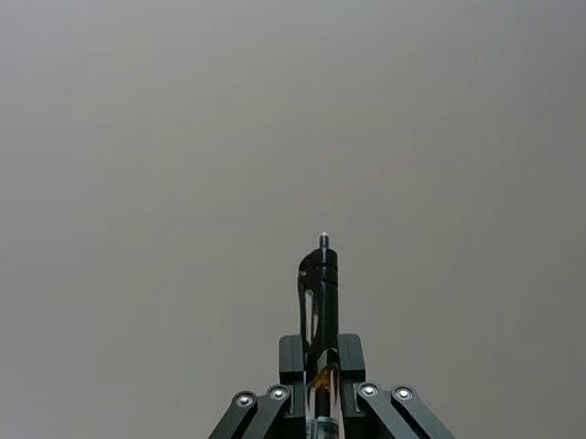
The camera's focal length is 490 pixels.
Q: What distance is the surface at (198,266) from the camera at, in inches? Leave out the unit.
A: 14.3
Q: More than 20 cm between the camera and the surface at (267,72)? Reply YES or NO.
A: YES
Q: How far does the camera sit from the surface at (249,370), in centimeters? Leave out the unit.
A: 34.5
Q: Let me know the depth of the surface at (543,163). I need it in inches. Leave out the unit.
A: 11.1
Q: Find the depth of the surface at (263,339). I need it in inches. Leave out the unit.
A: 13.5
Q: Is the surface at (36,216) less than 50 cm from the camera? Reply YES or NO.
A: YES
